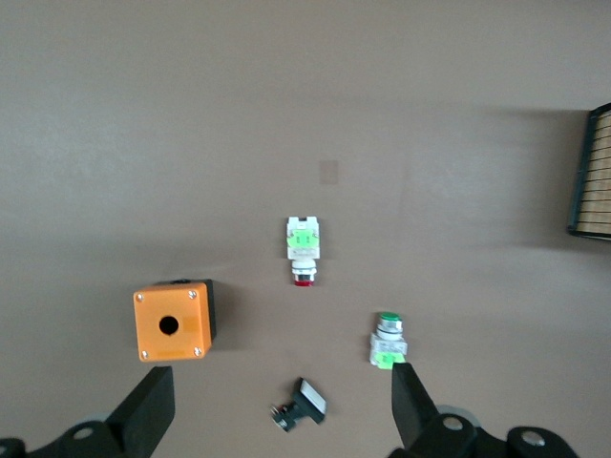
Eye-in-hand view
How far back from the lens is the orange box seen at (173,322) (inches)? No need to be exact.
16 inches
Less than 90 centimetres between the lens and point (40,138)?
yep
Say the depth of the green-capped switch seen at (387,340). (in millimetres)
444 millimetres
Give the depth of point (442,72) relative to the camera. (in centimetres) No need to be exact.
45 centimetres
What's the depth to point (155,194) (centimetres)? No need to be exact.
45 centimetres
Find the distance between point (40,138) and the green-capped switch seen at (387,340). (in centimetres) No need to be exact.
48 centimetres
